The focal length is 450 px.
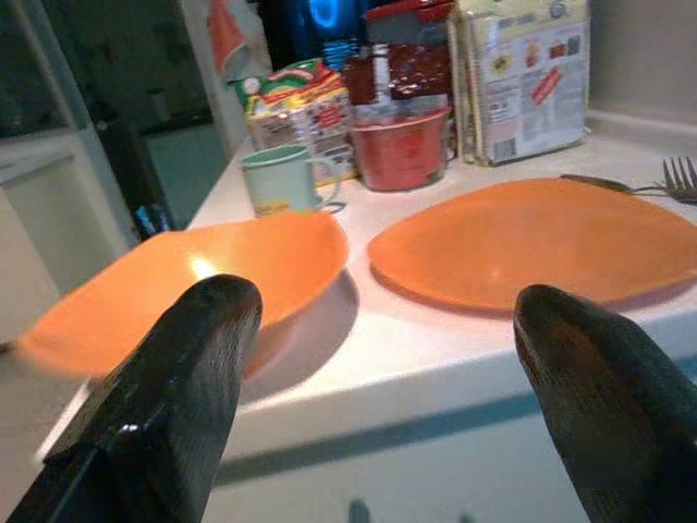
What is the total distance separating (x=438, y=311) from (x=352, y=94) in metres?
0.427

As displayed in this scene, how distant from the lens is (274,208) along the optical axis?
50.0 centimetres

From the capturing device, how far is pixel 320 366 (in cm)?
27.1

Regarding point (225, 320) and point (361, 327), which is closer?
point (225, 320)

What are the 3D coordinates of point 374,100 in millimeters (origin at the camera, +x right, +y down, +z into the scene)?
(30, -225, 621)

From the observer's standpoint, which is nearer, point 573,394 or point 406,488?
point 573,394

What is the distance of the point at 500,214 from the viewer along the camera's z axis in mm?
417

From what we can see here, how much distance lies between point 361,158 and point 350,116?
0.286ft

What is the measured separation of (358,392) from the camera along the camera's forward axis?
0.828 feet

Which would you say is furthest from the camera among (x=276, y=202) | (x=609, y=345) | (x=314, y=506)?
(x=276, y=202)

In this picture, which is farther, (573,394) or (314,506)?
(314,506)

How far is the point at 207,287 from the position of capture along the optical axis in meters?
0.088

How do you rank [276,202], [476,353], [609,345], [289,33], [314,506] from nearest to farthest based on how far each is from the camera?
[609,345]
[476,353]
[314,506]
[276,202]
[289,33]

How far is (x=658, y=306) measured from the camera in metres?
0.265

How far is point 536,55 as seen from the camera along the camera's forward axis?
529mm

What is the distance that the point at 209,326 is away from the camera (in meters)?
0.076

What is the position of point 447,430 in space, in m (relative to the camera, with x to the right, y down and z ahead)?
(0.064, 0.113, 0.300)

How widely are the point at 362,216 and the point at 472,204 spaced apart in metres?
0.127

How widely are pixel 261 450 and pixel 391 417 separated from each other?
0.254 ft

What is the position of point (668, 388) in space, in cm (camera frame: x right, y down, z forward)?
(4.4, 1.7, 6.2)

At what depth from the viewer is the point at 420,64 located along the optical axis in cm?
60.5

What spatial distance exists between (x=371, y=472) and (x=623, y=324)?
10.71 inches

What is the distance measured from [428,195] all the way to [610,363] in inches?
18.65
